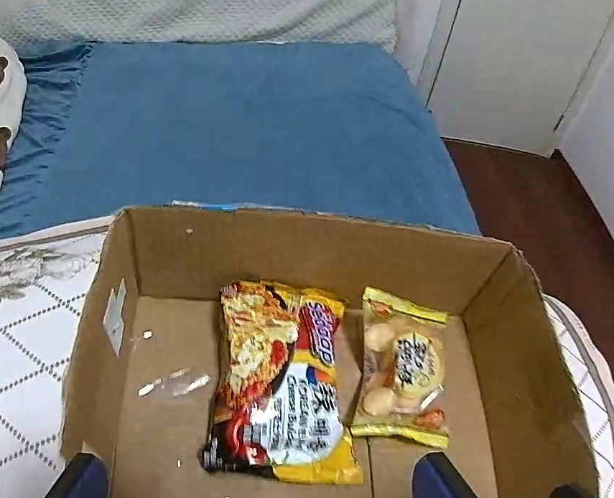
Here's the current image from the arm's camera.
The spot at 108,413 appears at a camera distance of 263 millimeters.
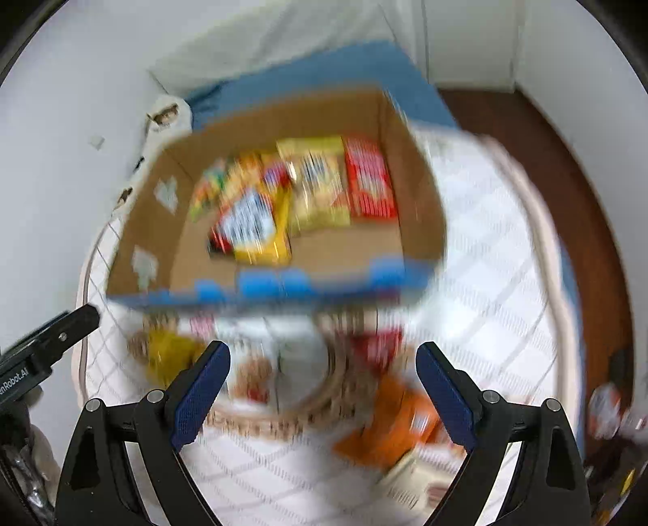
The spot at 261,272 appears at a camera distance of 288 millimeters.
